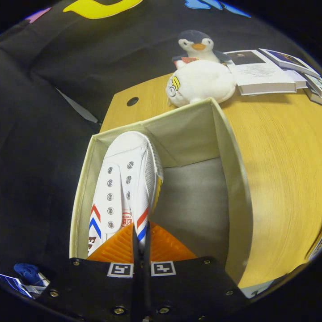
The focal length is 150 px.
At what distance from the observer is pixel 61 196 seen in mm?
658

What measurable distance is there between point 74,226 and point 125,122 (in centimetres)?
45.3

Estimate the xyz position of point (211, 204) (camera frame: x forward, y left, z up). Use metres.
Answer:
(0.267, -0.102, -0.095)

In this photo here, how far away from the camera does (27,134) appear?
512mm

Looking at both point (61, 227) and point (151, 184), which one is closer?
point (151, 184)

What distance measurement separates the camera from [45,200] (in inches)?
22.18

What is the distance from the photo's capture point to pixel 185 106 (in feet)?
0.549

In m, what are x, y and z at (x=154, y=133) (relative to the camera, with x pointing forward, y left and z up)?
(0.215, 0.008, 0.047)

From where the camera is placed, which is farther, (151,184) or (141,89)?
(141,89)

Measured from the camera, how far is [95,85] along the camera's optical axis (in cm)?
69.3

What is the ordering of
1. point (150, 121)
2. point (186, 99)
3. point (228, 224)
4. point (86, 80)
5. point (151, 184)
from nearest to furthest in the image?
point (151, 184), point (150, 121), point (228, 224), point (186, 99), point (86, 80)

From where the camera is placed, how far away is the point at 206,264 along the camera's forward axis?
0.063 m

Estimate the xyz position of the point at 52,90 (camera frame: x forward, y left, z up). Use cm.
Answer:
(62.6, 65.4, 53.0)

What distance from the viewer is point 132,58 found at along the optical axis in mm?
536

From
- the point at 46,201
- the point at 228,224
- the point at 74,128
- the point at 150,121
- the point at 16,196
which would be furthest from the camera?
the point at 74,128

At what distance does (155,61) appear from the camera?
0.552m

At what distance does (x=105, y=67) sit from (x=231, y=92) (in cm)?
64.7

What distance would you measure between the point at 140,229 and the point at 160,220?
0.211m

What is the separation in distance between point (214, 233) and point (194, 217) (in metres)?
0.055

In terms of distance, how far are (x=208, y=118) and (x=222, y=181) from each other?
0.511 feet

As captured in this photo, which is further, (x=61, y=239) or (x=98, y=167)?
(x=61, y=239)

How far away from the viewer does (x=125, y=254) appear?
82 millimetres

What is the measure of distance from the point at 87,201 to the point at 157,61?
727mm
